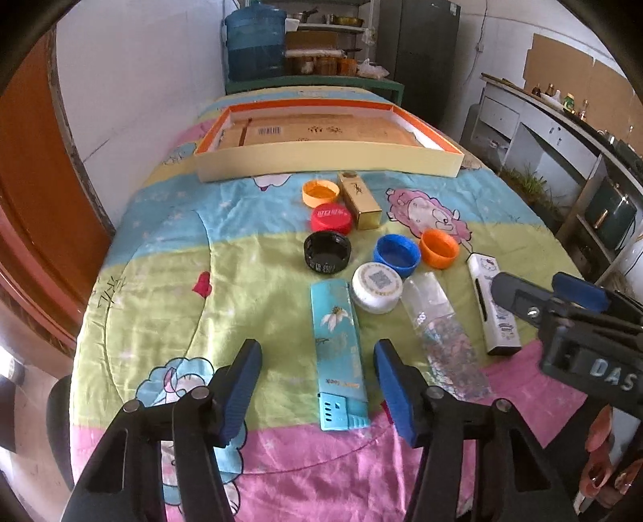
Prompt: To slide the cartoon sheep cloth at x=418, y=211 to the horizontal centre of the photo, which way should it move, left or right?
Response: left

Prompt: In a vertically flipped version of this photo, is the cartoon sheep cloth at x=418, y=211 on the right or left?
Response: right

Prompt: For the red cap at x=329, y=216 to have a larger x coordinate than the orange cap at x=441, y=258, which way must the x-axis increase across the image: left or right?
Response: left

